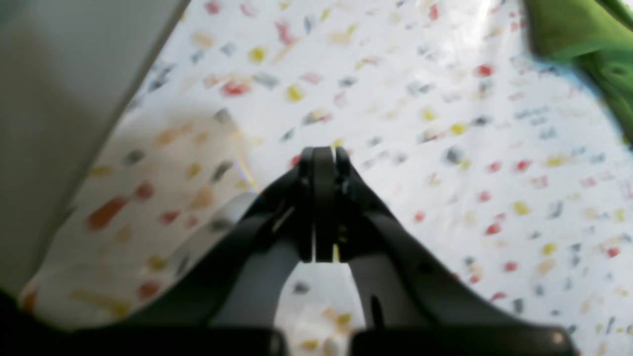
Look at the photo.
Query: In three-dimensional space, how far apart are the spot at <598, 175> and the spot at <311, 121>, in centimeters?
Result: 23.5 centimeters
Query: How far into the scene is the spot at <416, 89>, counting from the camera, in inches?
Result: 8.1 inches
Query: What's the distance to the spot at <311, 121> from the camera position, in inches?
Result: 7.3 inches
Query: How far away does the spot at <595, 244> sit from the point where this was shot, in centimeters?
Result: 20.3 centimeters
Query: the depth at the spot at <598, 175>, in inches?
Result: 8.4 inches
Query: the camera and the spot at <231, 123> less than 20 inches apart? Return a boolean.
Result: true
